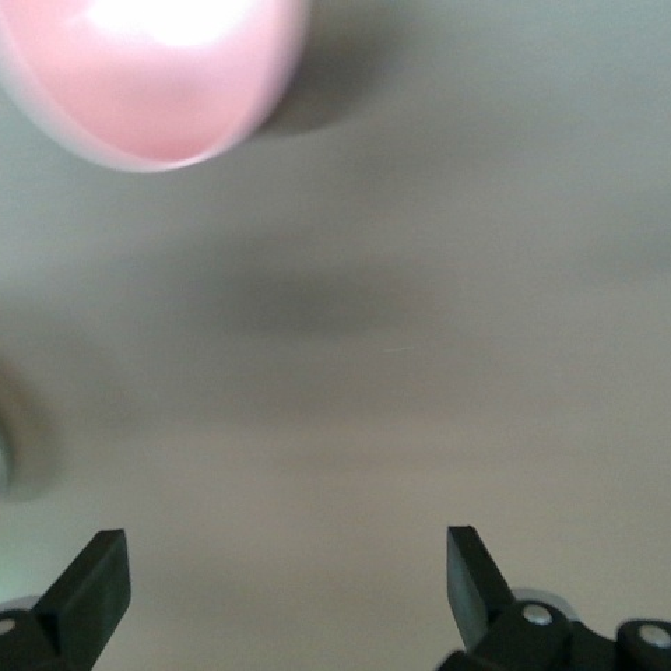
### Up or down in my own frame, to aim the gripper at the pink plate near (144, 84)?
up

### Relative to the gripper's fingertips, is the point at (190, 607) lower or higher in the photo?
lower

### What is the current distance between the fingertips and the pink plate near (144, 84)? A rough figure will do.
23 cm

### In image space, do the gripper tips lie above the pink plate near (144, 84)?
no

